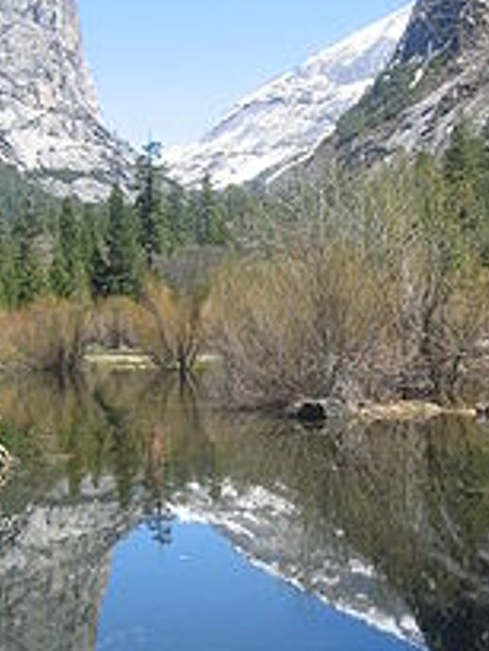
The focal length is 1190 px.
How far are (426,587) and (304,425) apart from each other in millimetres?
20084

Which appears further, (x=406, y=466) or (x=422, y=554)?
(x=406, y=466)

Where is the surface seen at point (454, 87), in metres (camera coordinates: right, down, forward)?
(3.74, -4.24, 21.27)

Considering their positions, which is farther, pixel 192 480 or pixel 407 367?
pixel 407 367

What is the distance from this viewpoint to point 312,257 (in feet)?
114

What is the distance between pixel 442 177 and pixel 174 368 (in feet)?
57.1

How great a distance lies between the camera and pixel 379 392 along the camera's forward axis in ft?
118

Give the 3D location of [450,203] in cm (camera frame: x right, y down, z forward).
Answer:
(699, -412, 4036)

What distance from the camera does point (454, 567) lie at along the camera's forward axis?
45.3 feet

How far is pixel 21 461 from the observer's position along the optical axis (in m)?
26.3

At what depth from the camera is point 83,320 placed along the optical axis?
225ft

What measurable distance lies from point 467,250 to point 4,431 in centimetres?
1616

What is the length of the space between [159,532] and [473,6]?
30.3ft

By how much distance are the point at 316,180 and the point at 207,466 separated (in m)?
18.8

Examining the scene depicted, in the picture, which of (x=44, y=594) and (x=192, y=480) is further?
(x=192, y=480)

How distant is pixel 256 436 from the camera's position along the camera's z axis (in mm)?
30294

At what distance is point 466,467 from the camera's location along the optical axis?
72.7 feet

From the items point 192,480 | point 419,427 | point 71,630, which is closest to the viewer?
point 71,630

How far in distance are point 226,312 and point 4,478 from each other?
1751 cm

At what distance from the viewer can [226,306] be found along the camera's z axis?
136 ft

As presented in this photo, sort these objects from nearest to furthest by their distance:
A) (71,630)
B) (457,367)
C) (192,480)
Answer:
(71,630) < (192,480) < (457,367)

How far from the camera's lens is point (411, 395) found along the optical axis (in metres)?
36.7

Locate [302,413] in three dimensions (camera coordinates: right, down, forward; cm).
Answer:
(171, 262, 3522)
